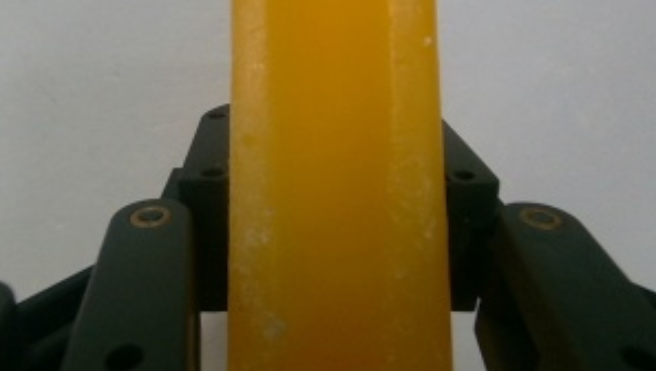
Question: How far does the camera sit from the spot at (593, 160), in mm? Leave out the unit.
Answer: 158

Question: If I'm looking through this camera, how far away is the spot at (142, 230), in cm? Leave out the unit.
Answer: 7.2

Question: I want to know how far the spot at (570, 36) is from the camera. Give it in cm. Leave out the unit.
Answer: 16.3

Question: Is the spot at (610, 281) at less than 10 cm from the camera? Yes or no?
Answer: Yes

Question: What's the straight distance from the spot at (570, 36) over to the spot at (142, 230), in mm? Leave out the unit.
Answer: 153

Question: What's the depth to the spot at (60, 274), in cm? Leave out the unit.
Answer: 12.9

